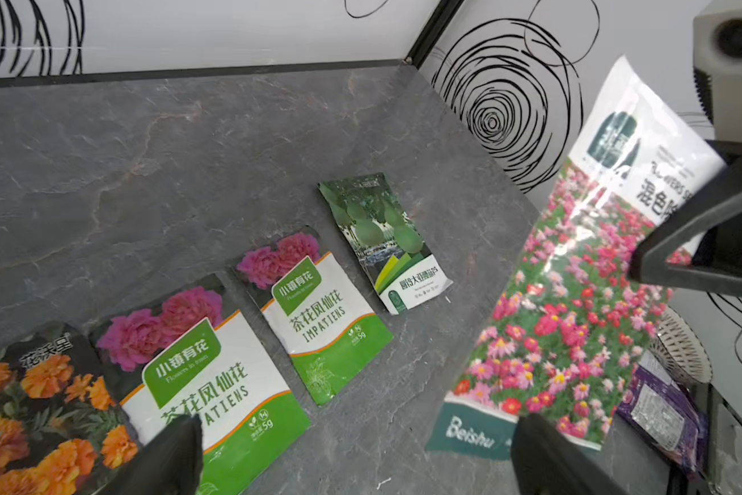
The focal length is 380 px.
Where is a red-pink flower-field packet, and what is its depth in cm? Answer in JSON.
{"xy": [569, 327], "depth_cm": 17.8}
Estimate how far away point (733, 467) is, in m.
0.528
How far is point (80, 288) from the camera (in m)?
0.292
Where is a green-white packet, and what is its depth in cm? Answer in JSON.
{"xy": [391, 250], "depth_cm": 46.1}
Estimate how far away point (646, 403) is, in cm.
49.1
